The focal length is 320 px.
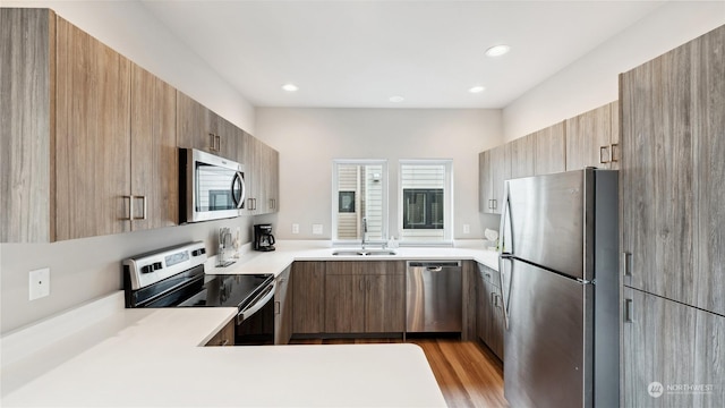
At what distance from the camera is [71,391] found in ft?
3.15

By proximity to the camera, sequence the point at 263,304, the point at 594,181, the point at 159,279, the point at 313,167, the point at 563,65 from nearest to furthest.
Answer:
the point at 594,181, the point at 159,279, the point at 263,304, the point at 563,65, the point at 313,167

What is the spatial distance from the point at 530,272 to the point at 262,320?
1.80m

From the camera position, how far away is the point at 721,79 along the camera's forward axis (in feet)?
3.54

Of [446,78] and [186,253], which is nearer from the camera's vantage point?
[186,253]

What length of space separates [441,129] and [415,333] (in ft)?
7.84

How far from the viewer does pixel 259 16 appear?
1997 mm

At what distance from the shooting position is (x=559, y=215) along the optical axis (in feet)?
5.63

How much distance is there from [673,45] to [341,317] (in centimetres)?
323

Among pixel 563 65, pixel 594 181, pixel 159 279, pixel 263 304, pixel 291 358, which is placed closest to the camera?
pixel 291 358

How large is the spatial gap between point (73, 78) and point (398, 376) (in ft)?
4.65

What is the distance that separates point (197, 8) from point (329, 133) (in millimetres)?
2130

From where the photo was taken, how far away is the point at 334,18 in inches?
79.3

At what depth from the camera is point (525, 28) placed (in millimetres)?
2123

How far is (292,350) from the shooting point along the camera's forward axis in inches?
47.6

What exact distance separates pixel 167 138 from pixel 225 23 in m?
0.96

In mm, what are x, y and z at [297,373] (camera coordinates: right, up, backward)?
(-209, -543, -1036)

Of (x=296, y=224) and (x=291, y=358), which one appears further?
(x=296, y=224)

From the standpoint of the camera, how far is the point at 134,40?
182 centimetres

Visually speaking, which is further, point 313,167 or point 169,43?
point 313,167

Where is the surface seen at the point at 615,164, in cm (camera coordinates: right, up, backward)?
(148, 23, -188)

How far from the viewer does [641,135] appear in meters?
1.39

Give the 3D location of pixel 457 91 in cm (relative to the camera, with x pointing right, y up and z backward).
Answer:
(97, 116, -332)
